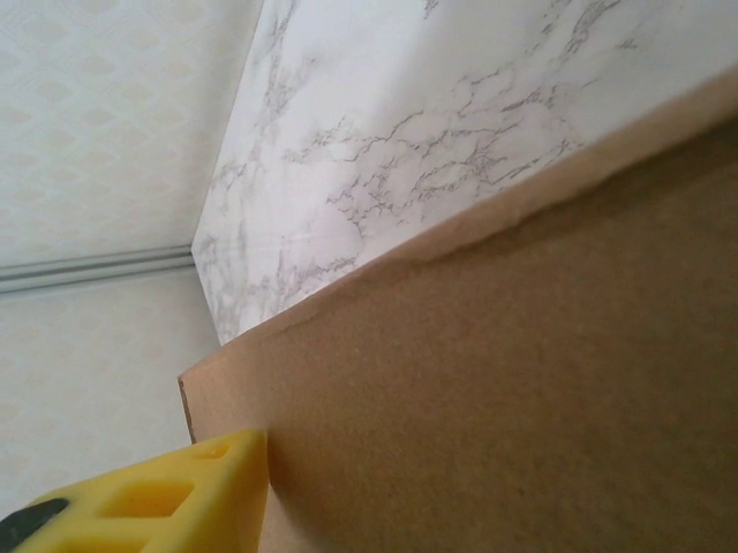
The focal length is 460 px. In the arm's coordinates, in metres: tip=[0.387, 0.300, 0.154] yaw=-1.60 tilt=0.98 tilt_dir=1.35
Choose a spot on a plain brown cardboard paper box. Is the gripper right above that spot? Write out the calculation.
Plain brown cardboard paper box: pixel (516, 385)
Spot straight below the gripper: (371, 455)
Gap right in the picture ~ 0.033 m
Gap up in the picture ~ 0.032 m
Picture right, in the arm's axes = (cos(yaw), sin(yaw)) = (cos(-1.60), sin(-1.60)) = (-0.029, -1.000)
Picture up, in the arm's axes = (-sin(yaw), cos(yaw)) = (1.000, -0.029)
Move = gap right * picture right + gap up * picture up = 0.033 * (-0.029, -1.000) + 0.032 * (1.000, -0.029) = (0.031, -0.034) m
Target = tip + move = (0.387, 0.300) + (0.031, -0.034) = (0.418, 0.266) m
Distance to move = sqrt(0.031**2 + (-0.034)**2) = 0.046 m
Lined up (within 0.02 m)? 0.046 >= 0.02, so no
